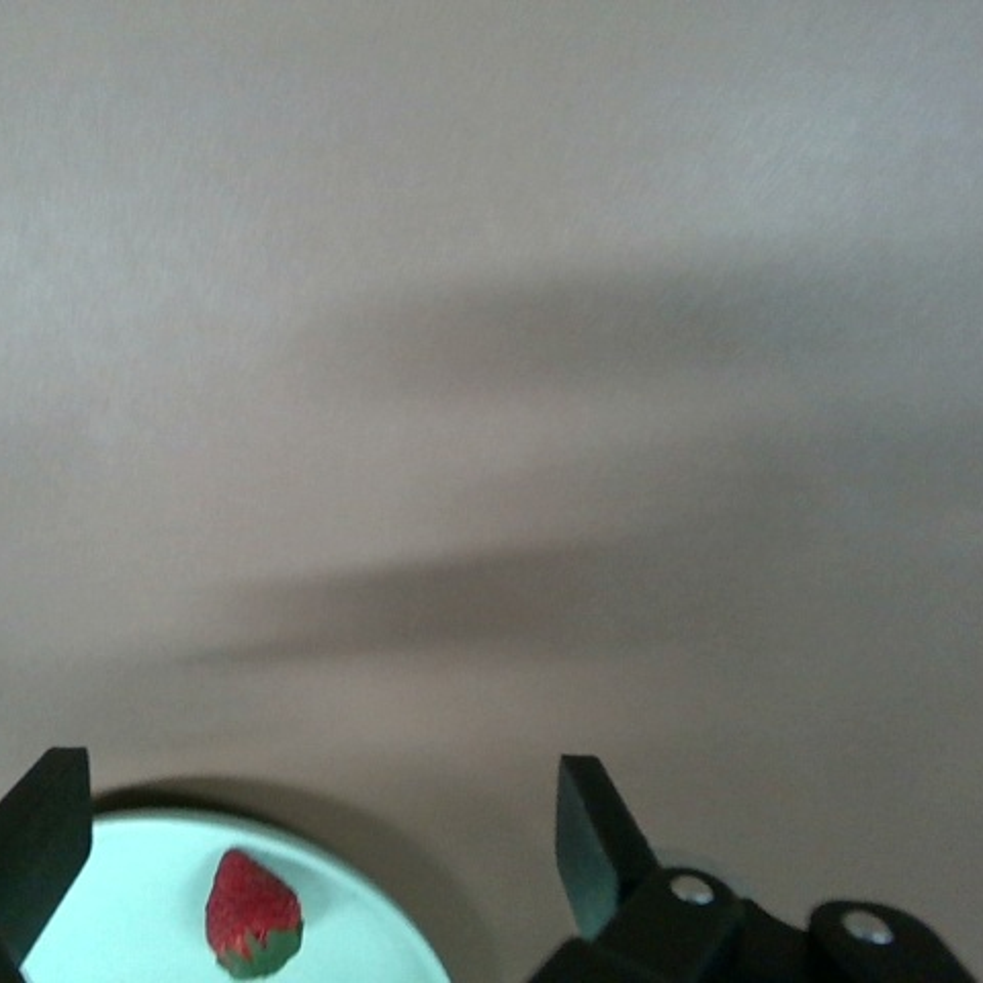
Question: Relative to the plate at pixel <130, 920>, is steering to the right a move toward or away from it?
a. away from
b. toward
Answer: a.

Question: If the robot turns its camera a little to the right, does the red strawberry at pixel <252, 910> move toward the middle of the view?
a. no
b. yes
Answer: a.

Question: Which side edge, right or left, would the red strawberry at pixel <252, 910> leave the frame through if it took the shortest horizontal path out?
a. right
b. left
Answer: b.

